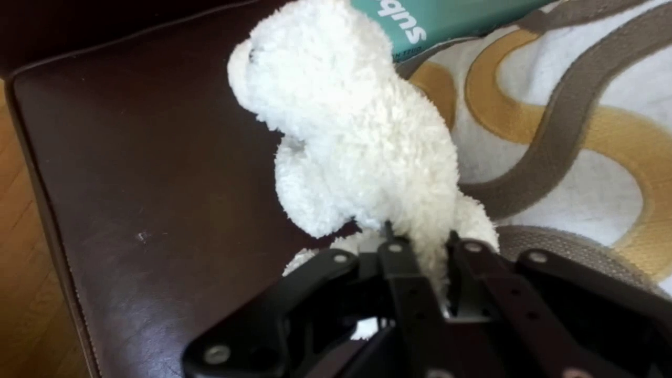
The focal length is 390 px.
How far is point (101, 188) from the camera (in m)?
0.308
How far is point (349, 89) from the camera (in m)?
0.147
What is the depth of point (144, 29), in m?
0.364
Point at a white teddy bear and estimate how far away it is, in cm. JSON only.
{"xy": [361, 142], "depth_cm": 14.9}
